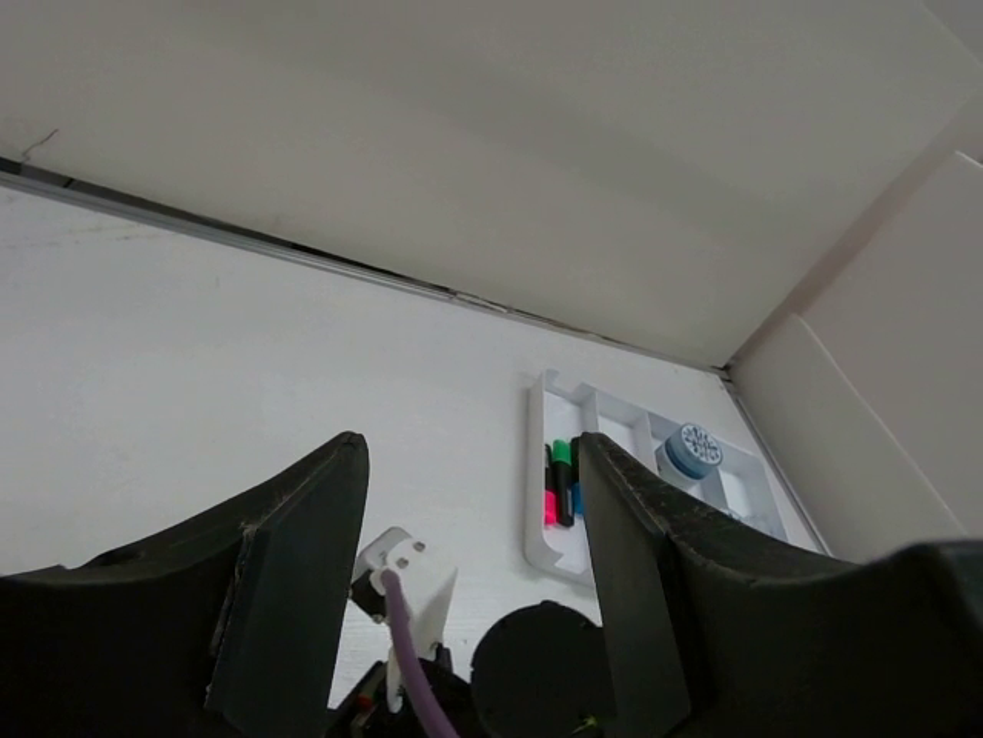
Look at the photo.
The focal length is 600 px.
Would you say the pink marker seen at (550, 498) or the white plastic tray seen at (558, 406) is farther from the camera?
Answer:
The white plastic tray
